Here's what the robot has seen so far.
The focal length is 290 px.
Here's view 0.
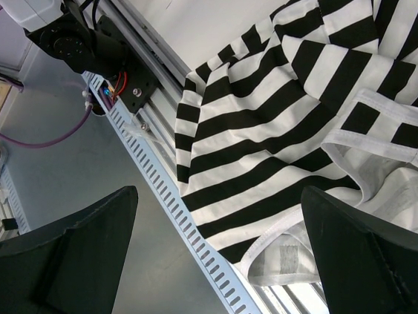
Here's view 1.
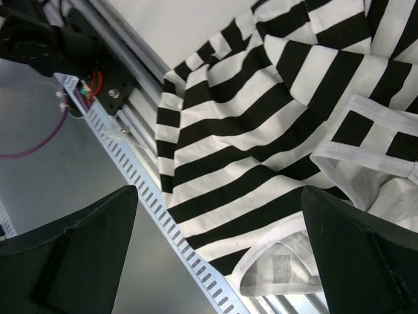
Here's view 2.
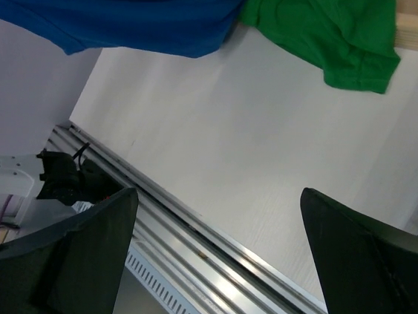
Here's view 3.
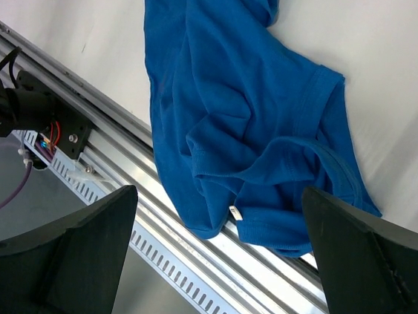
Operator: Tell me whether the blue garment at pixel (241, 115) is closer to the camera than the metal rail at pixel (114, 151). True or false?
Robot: True.
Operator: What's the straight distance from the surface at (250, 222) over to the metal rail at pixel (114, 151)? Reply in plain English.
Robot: Around 25.0 cm.
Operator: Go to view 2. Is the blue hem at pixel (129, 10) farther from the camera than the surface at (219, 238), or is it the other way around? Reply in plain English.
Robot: The more distant is the surface at (219, 238).
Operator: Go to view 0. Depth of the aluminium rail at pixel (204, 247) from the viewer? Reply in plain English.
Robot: It's roughly 38.0 cm from the lens.
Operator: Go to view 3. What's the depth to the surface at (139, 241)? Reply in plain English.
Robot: That's 41.9 cm.
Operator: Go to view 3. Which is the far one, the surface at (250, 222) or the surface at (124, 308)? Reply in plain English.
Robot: The surface at (124, 308) is deeper.
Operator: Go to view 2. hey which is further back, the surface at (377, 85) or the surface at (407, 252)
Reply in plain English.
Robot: The farther one is the surface at (377, 85).
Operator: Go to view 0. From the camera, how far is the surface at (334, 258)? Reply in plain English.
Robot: The depth is 10.7 cm.
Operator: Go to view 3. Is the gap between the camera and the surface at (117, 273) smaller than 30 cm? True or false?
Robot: True.
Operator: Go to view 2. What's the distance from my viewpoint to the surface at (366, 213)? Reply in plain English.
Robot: 36.1 cm.
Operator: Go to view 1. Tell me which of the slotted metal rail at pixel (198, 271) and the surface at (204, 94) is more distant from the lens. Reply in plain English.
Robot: The slotted metal rail at pixel (198, 271) is farther.
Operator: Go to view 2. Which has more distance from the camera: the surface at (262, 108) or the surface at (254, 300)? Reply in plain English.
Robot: My answer is the surface at (262, 108).
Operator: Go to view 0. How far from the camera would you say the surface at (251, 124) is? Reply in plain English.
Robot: 29.7 cm from the camera.
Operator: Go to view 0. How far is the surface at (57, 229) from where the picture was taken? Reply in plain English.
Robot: Its depth is about 9.1 cm.
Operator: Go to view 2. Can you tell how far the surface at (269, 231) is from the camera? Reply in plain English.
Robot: Close to 42.7 cm.
